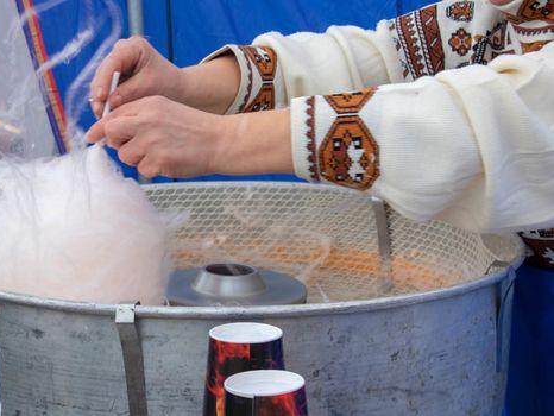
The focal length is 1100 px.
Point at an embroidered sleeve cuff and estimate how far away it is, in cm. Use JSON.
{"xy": [334, 140], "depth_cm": 106.6}
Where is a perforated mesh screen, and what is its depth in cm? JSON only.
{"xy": [319, 239], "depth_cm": 157.2}
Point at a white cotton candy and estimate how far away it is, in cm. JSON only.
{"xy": [69, 232], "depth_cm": 118.1}
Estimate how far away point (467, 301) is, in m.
1.077
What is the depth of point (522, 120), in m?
1.027
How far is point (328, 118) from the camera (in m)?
1.067
